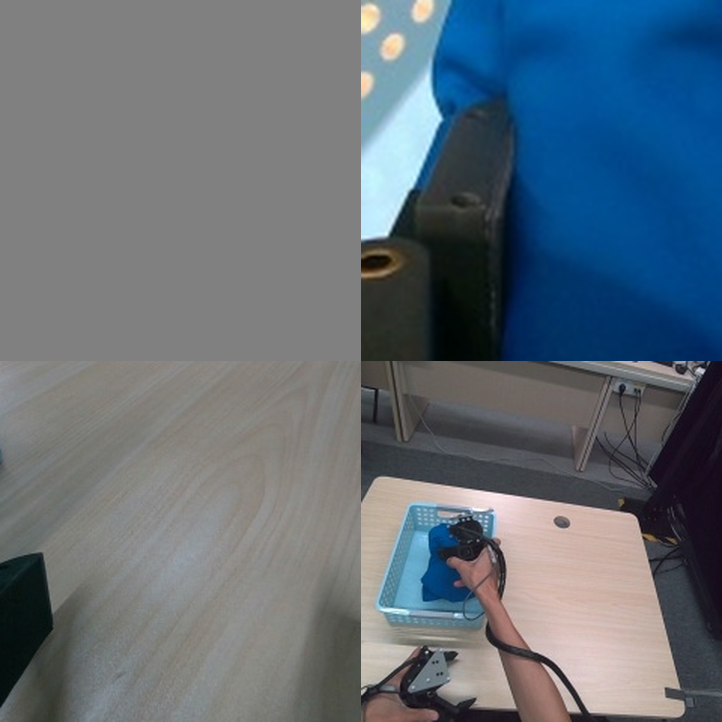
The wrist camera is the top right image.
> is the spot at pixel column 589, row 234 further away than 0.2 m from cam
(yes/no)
no
